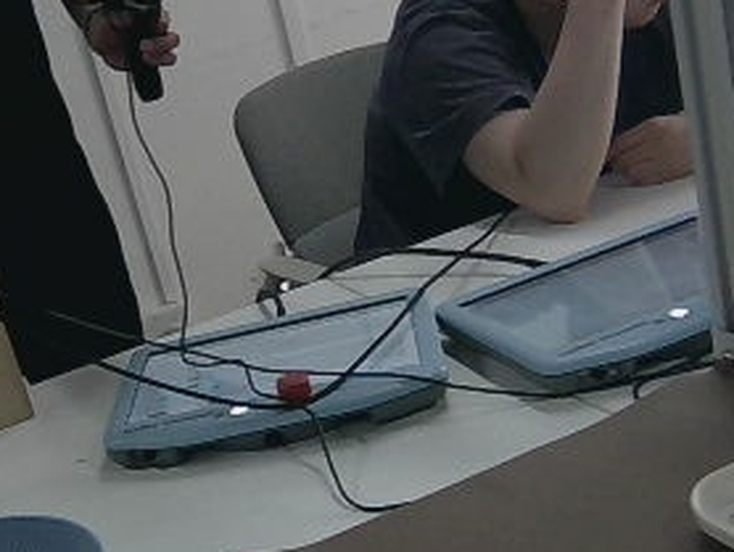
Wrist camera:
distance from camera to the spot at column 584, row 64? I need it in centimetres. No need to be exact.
135
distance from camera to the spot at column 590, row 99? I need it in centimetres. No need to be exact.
135
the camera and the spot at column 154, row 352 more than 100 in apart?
Nope
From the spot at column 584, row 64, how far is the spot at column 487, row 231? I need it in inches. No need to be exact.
8
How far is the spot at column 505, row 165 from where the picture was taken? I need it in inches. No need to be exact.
55
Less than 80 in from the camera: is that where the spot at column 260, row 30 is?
Nope
